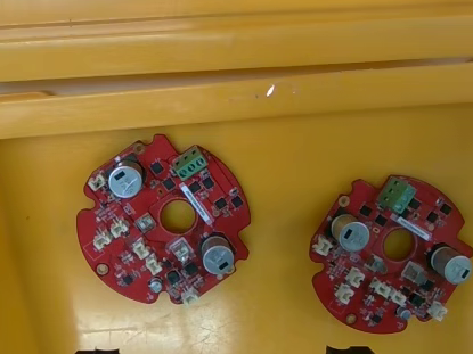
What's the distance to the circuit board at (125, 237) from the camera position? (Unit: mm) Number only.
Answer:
239
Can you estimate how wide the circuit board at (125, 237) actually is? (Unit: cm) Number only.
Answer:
9.2
